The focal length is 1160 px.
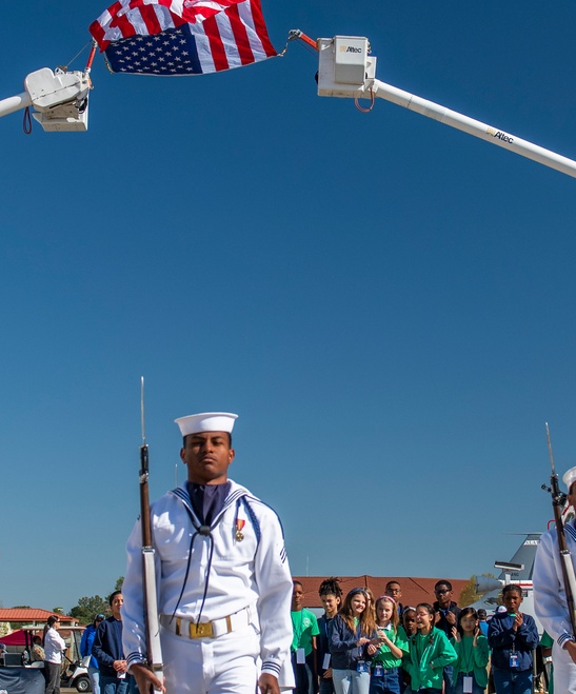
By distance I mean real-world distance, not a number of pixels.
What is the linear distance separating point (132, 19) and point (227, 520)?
15.0 meters

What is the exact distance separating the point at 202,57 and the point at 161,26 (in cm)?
77

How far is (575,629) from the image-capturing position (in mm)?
6361

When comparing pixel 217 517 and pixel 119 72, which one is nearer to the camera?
pixel 217 517

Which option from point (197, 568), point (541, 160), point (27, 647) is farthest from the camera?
point (27, 647)

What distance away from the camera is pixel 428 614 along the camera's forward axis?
12.2 m

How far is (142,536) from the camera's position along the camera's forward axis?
4.75 meters

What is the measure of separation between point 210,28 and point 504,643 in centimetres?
1060

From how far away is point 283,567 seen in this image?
16.0 ft

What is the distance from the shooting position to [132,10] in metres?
18.5

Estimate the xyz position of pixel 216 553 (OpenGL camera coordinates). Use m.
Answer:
(-0.29, -0.85, -4.75)

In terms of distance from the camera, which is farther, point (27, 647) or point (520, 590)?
point (27, 647)

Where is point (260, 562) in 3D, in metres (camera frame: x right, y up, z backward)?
(-0.11, -0.91, -4.84)

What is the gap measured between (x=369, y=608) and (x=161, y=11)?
34.3 feet

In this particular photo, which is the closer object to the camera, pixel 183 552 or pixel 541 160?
pixel 183 552

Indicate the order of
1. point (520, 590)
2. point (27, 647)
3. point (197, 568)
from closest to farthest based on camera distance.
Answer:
point (197, 568)
point (520, 590)
point (27, 647)

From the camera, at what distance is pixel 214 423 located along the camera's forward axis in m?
4.99

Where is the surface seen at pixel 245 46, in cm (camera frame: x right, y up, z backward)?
(-67, 460, -1837)

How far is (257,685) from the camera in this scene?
4.74 m

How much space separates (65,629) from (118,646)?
3808cm

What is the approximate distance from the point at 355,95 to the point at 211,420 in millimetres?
15804

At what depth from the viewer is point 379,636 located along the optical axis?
11.7 metres

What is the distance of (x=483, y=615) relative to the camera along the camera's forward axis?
16784mm
